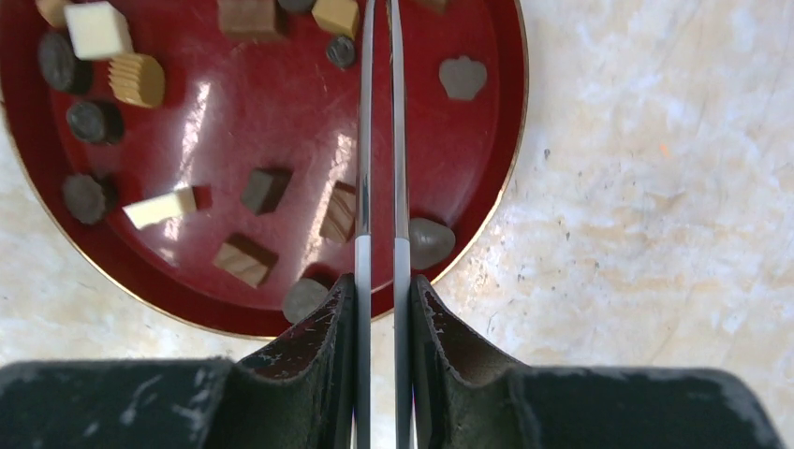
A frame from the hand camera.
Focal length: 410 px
Prompt: If the camera wanted to lean toward the red plate at 260,109, which way would it lean, right or left?
Response: left

Prompt: Would the red plate at 260,109 have to move rightward in the picture to reach its centre?
Response: yes

Prompt: Approaching the brown block at 243,259 to sweep it over to the chocolate at 67,72: come at it from the right or left, in camera terms?
Response: right

Prompt: If the robot grabbed at the view's centre and missed the chocolate at 67,72, on which side of the chocolate at 67,72 did that attempt land, right or left?
Response: right

Prompt: If you stood behind the camera looking the way it points, which hand would be on the side of the brown block at 243,259: left or right?
Response: left

